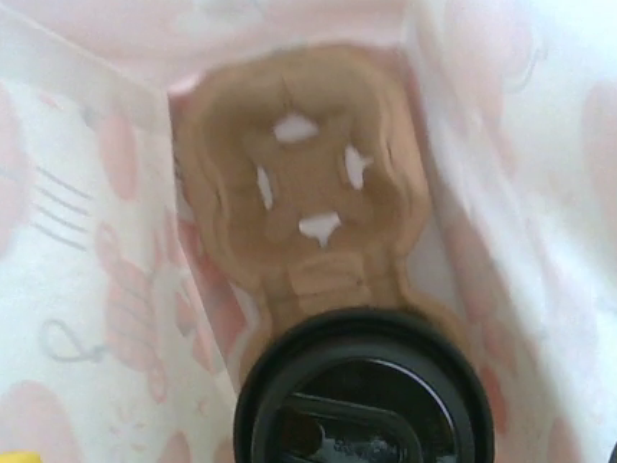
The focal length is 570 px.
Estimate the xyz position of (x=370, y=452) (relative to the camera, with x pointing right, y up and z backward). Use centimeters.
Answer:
(2.0, -7.1, -17.8)

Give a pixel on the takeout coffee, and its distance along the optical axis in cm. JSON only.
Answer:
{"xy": [363, 459], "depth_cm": 17.8}

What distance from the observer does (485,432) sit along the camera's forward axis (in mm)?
179

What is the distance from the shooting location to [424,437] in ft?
0.576

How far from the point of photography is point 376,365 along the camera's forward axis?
176mm

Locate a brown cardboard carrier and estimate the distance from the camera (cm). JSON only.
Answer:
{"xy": [299, 193], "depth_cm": 28.9}

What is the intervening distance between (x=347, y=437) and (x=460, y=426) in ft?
0.120

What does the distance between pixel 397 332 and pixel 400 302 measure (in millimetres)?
90

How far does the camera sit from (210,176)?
10.68 inches

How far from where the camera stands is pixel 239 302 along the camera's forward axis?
27.1 cm

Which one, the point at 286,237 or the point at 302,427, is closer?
the point at 302,427

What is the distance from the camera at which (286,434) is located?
0.181m

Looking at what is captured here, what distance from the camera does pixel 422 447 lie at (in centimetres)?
17.5

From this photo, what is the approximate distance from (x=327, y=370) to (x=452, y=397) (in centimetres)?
4.1

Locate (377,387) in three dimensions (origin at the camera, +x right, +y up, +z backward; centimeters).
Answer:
(2.2, -5.0, -17.8)

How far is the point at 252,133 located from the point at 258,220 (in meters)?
0.043

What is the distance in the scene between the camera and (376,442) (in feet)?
0.583
